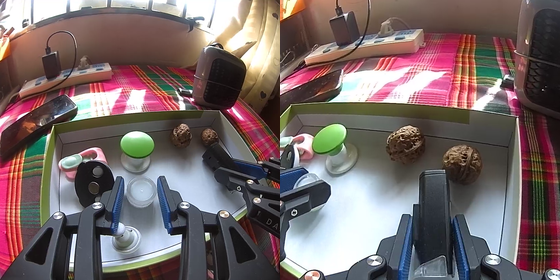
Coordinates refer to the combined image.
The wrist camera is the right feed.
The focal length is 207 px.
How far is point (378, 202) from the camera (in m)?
0.151
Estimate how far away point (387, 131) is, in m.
0.192
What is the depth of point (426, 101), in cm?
22.2
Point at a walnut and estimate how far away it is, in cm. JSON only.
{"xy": [462, 164], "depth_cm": 13.6}
